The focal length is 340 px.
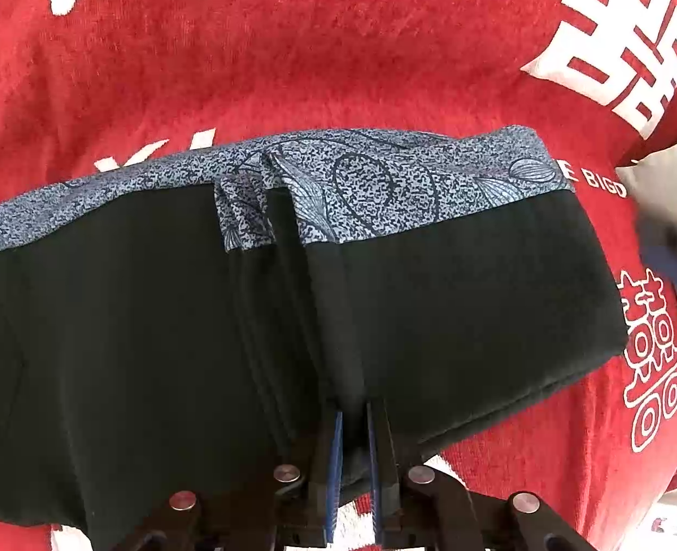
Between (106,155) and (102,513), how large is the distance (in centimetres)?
23.6

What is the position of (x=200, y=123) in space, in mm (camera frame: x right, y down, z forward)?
(-100, -113, 215)

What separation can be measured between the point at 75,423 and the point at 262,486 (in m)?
0.131

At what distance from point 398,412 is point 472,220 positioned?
0.111 meters

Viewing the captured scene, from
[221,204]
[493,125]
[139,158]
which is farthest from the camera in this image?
[493,125]

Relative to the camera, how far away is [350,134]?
0.189 metres

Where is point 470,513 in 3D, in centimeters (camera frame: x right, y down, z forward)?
(2.9, 5.1, 5.6)

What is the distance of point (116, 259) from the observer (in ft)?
0.505

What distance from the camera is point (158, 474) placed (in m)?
0.123

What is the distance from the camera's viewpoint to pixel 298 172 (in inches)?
6.28

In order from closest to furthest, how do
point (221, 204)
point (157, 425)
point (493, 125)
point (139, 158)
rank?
point (157, 425) < point (221, 204) < point (139, 158) < point (493, 125)

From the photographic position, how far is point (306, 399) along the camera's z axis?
140mm

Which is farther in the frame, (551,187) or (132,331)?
(551,187)

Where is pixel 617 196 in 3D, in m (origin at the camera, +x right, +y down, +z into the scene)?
(0.351, -0.117, 0.314)

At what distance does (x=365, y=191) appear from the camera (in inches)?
6.63

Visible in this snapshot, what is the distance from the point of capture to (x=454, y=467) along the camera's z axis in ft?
0.510

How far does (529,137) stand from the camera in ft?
0.690

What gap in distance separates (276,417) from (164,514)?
0.082m

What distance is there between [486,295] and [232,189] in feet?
0.465

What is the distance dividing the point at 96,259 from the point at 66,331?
43mm

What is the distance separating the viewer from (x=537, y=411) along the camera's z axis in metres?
0.174

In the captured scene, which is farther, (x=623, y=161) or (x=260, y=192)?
(x=623, y=161)

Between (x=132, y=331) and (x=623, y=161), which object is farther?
(x=623, y=161)
